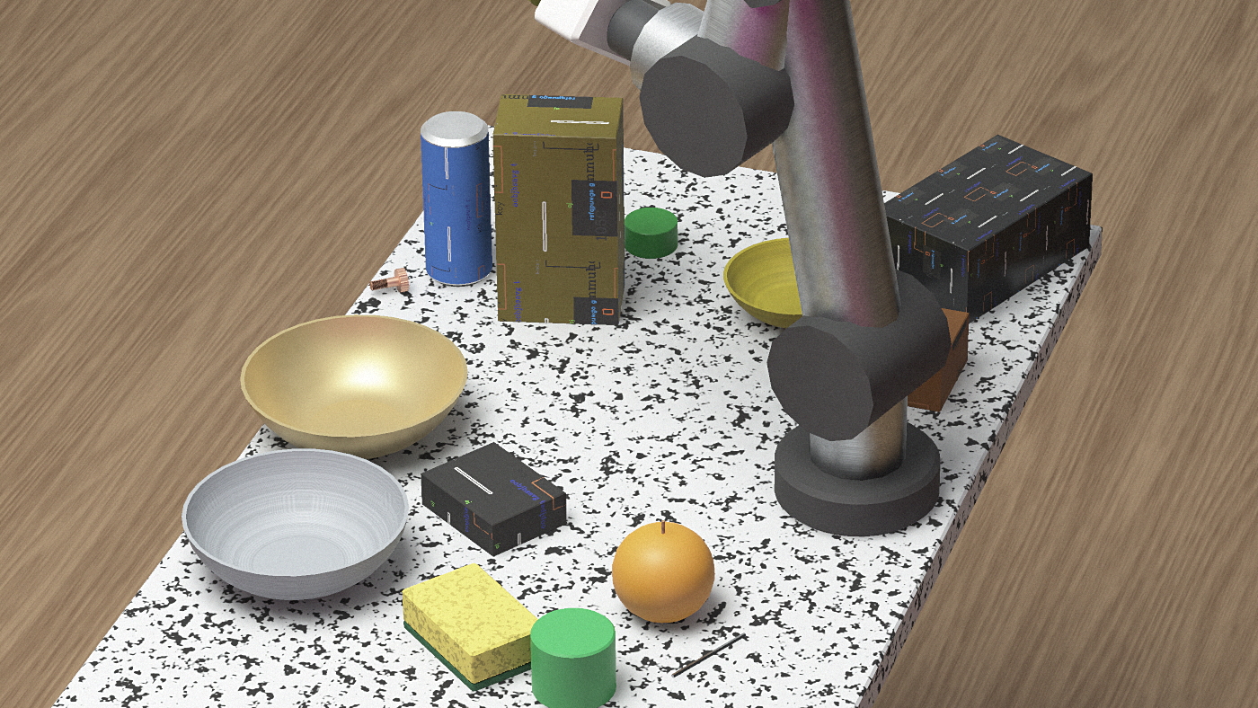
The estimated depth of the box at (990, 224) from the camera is 12.1 ft.
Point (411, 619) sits 11.0 ft from the camera.
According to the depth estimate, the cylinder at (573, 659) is 10.7 ft from the camera.
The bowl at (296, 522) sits 11.4 ft from the camera.
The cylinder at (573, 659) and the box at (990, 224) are 2.1 ft apart.
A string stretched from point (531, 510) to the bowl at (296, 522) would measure 0.6 ft.
